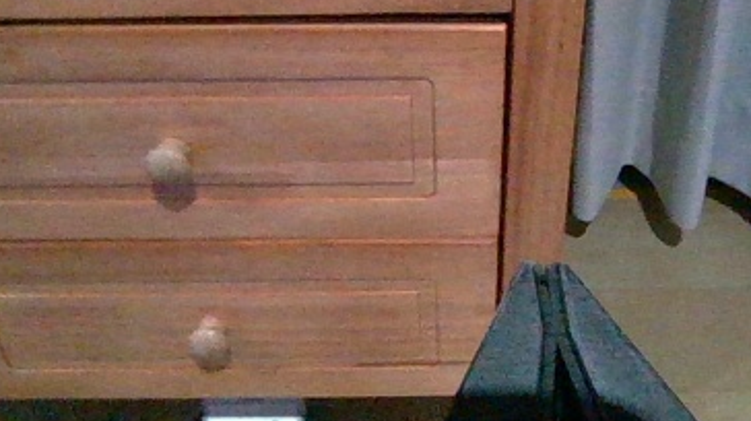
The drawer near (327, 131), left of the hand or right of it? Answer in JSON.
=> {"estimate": "left"}
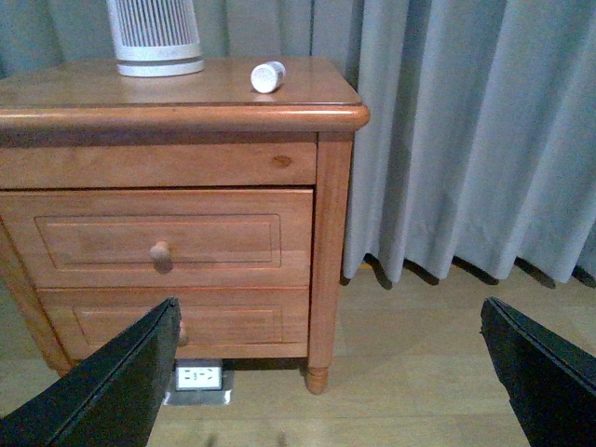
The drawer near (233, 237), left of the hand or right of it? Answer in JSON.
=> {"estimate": "left"}
